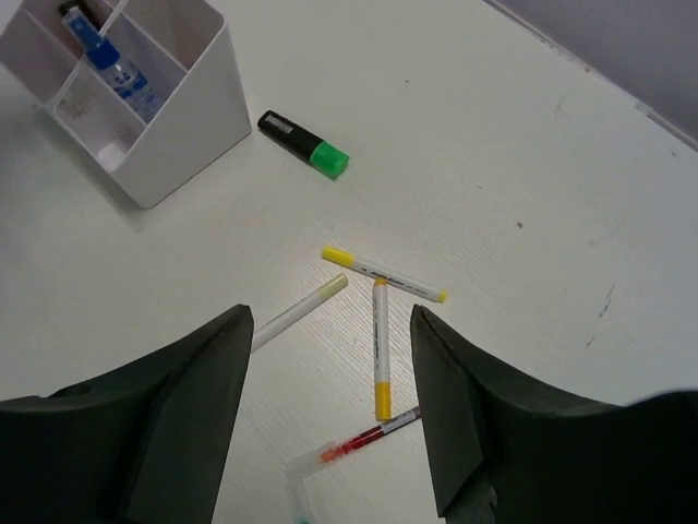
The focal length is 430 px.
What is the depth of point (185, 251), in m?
0.407
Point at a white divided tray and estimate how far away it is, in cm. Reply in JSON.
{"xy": [178, 43], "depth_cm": 40.9}
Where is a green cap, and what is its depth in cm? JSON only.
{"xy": [328, 158], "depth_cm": 42.9}
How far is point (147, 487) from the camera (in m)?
0.074
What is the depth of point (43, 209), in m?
0.418
